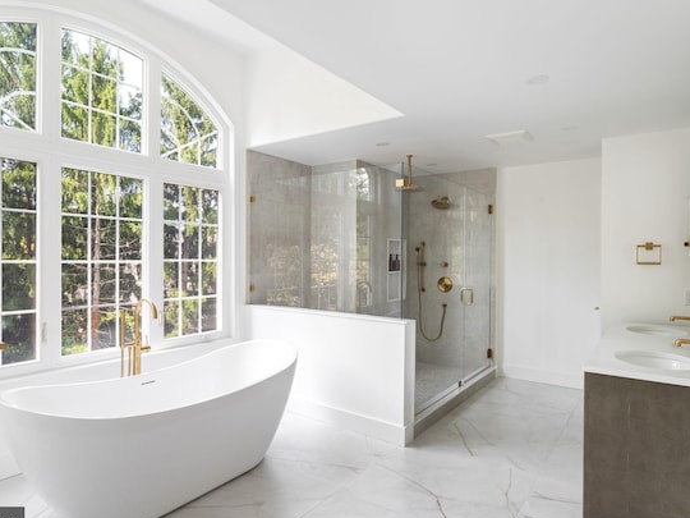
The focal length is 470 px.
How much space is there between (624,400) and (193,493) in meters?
2.26

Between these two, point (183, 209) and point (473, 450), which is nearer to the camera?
point (473, 450)

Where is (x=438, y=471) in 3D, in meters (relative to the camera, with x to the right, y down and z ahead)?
(0.60, 1.35, 2.95)

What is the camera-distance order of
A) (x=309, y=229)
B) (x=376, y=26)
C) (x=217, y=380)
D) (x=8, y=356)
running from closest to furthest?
(x=376, y=26) → (x=8, y=356) → (x=217, y=380) → (x=309, y=229)

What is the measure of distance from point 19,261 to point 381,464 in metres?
2.67

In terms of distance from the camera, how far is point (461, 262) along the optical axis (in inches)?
183

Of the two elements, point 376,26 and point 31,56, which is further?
point 31,56

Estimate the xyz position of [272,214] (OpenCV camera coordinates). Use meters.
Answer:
(-0.68, -0.42, 4.41)

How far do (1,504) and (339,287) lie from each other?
8.40ft

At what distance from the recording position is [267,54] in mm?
4160

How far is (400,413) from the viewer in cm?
334

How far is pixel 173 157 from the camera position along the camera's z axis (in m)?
3.87

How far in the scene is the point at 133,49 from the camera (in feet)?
11.6

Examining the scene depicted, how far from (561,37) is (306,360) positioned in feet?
9.42

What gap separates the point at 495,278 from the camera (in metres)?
5.04

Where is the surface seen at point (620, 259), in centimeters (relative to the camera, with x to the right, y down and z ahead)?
(216, 0, 365)

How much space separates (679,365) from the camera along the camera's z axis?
7.91ft

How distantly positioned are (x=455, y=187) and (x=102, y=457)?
373 cm

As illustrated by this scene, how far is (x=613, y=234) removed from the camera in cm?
366

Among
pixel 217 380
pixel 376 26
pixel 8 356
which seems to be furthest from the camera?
pixel 217 380

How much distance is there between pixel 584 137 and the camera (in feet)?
12.1

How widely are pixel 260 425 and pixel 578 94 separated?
109 inches

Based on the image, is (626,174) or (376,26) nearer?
(376,26)
